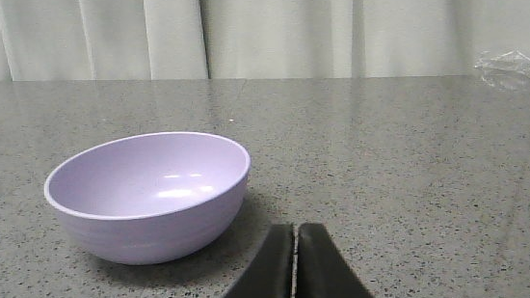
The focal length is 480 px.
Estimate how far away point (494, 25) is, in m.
0.772
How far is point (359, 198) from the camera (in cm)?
40.4
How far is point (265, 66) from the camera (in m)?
0.792
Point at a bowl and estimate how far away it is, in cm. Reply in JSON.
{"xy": [148, 195], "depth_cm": 37.3}
